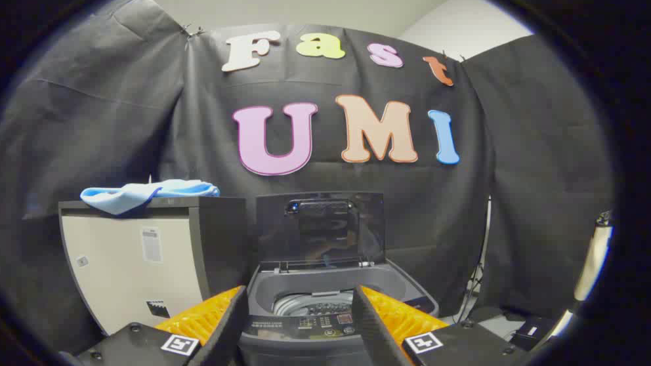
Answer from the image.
Could you tell me how far apart point 145,218 and point 317,133 really are? Answer in cm. Answer in a sentence.
It comes to 64.5 centimetres.
How far off is point 442,201 from point 429,211? Answer in cm. Tell me briefly.
8.8 centimetres or so.
Work out how far point 429,211 is from the camera's viewpoint. Answer in cm. Tell me briefly.
About 81.8 centimetres.
Tell me if point 359,81 is beyond 62 centimetres from the camera. (Y/N)
Y
Give me the range from the camera to point 442,201. Answer in cm. Tell me briefly.
About 83.3 centimetres.
How much distance separates the camera from point 145,218? Answer in cm. Tell me briefly.
Roughly 22.0 centimetres from the viewpoint.
